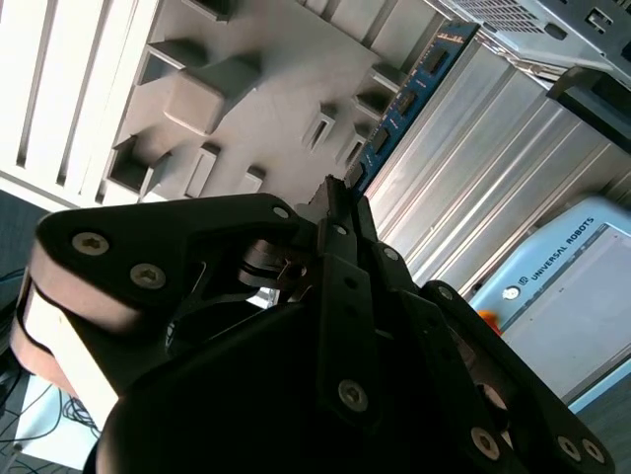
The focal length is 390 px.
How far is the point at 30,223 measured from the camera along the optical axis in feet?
4.51

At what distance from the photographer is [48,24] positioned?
32.3 cm

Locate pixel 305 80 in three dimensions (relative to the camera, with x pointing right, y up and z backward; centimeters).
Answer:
(-0.8, 13.2, -33.5)

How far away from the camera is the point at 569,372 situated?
478mm

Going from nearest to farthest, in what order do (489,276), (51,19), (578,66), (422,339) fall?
(422,339), (578,66), (51,19), (489,276)

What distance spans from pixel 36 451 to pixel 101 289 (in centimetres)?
230.6

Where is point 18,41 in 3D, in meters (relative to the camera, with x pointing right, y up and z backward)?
(-0.253, 0.164, -0.330)

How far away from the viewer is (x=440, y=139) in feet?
1.19

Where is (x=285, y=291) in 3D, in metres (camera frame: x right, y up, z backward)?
(-0.008, -0.017, -0.114)

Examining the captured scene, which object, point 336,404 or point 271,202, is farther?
point 271,202

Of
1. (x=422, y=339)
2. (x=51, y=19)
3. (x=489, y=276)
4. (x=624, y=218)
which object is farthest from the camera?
(x=489, y=276)

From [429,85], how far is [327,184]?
0.177 ft

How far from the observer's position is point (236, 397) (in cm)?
6.4

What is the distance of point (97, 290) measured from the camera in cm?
6.9

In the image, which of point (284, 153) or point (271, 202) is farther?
point (284, 153)

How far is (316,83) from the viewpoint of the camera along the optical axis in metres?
0.34

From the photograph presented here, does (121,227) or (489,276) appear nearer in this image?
(121,227)

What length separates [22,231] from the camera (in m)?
1.39

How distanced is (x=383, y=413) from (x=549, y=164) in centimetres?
38.2

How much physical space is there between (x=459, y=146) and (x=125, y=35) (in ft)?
1.01

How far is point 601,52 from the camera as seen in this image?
0.559ft

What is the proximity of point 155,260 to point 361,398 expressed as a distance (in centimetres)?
4.8

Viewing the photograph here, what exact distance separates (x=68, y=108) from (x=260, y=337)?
0.38 m
